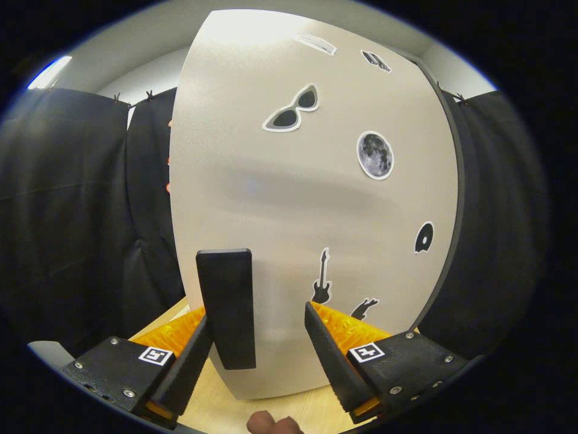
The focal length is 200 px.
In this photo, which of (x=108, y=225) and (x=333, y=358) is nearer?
(x=333, y=358)

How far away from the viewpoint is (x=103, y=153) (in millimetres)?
574

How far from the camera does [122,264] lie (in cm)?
67.6

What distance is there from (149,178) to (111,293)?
0.707 meters

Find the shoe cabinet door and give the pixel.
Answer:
[304,199]

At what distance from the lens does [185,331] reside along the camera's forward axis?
8.8 centimetres

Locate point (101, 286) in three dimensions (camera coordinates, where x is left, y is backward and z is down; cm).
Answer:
(86.8, -55.1, 37.0)

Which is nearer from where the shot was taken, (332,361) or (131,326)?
(332,361)

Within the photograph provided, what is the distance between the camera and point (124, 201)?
2.355 ft

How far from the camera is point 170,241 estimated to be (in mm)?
868

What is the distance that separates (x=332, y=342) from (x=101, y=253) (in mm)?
1015

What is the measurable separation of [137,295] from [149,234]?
0.379m

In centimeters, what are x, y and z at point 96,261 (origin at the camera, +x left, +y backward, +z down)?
(86.8, -55.4, 22.9)

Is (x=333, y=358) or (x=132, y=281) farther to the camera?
(x=132, y=281)

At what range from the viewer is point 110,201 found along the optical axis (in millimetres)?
640

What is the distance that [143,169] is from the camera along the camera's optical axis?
2.511 feet

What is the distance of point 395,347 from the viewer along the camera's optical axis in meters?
0.065

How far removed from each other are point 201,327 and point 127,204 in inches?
39.19
